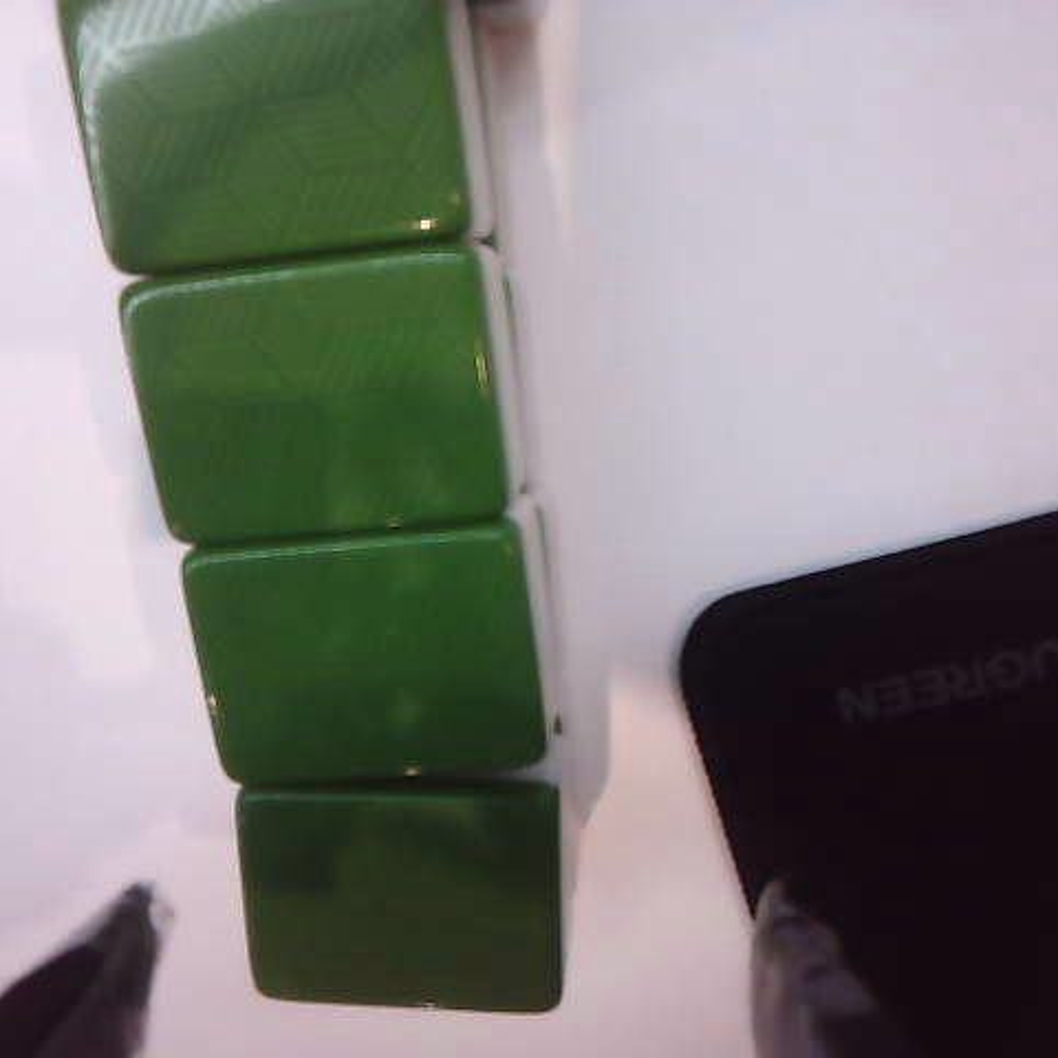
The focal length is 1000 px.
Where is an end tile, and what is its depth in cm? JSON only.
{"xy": [400, 893], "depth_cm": 13.3}
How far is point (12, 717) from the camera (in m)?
0.183
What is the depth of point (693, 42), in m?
0.145
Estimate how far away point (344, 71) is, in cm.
10.9
